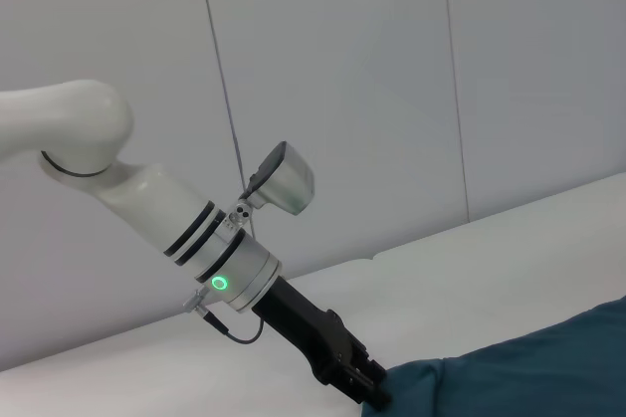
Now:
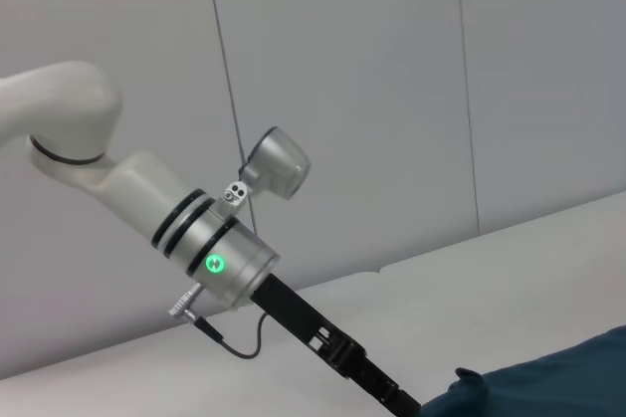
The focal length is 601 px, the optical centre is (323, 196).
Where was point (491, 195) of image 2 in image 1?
[479, 182]
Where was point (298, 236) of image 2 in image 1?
[293, 226]
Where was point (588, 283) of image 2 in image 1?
[574, 263]
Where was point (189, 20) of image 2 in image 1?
[182, 18]
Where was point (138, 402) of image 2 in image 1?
[144, 389]
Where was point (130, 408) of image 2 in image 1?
[137, 394]
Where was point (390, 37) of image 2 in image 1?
[378, 30]
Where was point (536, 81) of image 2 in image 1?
[520, 70]
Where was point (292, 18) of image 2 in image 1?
[281, 14]
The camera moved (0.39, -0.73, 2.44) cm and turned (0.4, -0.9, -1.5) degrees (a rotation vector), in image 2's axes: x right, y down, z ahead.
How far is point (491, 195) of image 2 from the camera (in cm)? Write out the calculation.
In image 1: (479, 182)
Lens distortion: small
Without the rotation = (479, 182) rotated by (-0.4, 0.9, 1.5) degrees = (489, 190)
Shift in y = 190 - 195 = -5 px, too small to triangulate
Depth ≈ 99.1 cm
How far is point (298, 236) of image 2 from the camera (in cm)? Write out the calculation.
In image 1: (293, 226)
Lens distortion: small
Without the rotation = (293, 226) rotated by (-0.4, 0.9, 1.5) degrees = (302, 230)
Shift in y = 230 - 236 = -6 px, too small to triangulate
Depth ≈ 87.6 cm
